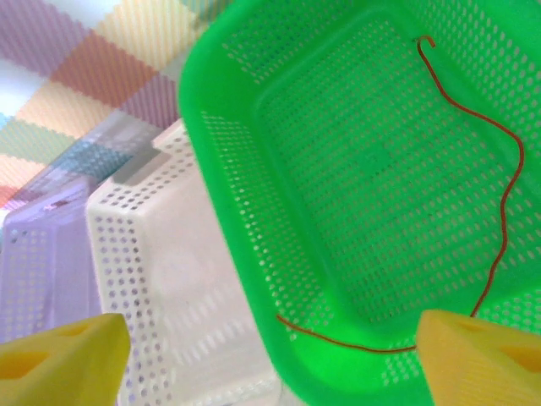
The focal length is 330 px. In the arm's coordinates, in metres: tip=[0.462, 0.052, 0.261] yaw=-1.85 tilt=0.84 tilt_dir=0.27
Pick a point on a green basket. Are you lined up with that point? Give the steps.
Green basket: at (356, 188)
Spot straight below the gripper: (407, 294)
Gap right in the image: about -0.038 m
Gap up in the image: about 0.104 m
Image right, in the arm's axes = (cos(yaw), sin(yaw)) = (cos(-1.85), sin(-1.85)) = (-0.276, -0.961)
Image up, in the arm's axes = (-sin(yaw), cos(yaw)) = (0.961, -0.276)
Move = gap right * image right + gap up * image up = -0.038 * (-0.276, -0.961) + 0.104 * (0.961, -0.276) = (0.110, 0.008) m
New position = tip + move = (0.462, 0.052) + (0.110, 0.008) = (0.572, 0.060) m
Length of the move = sqrt(0.110^2 + 0.008^2) = 0.110 m
Lined up (within 0.02 m)? 0.110 >= 0.02, so no
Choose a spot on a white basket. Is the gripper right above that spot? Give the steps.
White basket: at (166, 272)
Spot straight below the gripper: (407, 294)
Gap right in the image: about -0.309 m
Gap up in the image: about 0.026 m
Image right, in the arm's axes = (cos(yaw), sin(yaw)) = (cos(-1.85), sin(-1.85)) = (-0.276, -0.961)
Image up, in the arm's axes = (-sin(yaw), cos(yaw)) = (0.961, -0.276)
Move = gap right * image right + gap up * image up = -0.309 * (-0.276, -0.961) + 0.026 * (0.961, -0.276) = (0.110, 0.290) m
New position = tip + move = (0.462, 0.052) + (0.110, 0.290) = (0.572, 0.342) m
Length of the move = sqrt(0.110^2 + 0.290^2) = 0.310 m
Lined up (within 0.02 m)? 0.310 >= 0.02, so no
